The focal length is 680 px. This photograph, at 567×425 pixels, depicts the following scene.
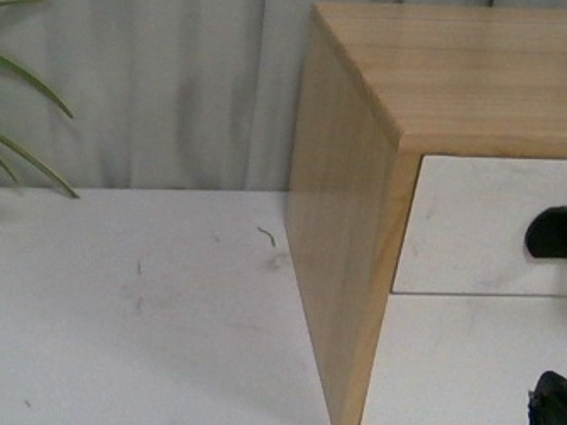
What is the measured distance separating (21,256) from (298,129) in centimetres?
26.5

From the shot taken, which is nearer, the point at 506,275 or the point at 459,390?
the point at 506,275

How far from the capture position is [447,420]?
1.399 feet

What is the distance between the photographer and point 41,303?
514 mm

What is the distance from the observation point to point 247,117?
25.91 inches

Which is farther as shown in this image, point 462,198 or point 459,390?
point 459,390

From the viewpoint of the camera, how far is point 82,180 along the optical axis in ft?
2.214

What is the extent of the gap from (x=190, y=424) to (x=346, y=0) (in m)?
0.373

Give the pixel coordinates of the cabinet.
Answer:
(341,197)

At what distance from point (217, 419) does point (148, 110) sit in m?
0.318

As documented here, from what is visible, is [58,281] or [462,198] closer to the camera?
[462,198]

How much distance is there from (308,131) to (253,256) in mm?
132

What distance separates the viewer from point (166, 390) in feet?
1.489

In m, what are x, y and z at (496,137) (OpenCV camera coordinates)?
(0.097, -0.034, 0.328)

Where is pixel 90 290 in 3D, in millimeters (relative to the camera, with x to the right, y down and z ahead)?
(-158, 64, 537)

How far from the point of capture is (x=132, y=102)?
63.1cm

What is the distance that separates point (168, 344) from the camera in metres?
0.495

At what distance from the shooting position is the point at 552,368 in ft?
1.341
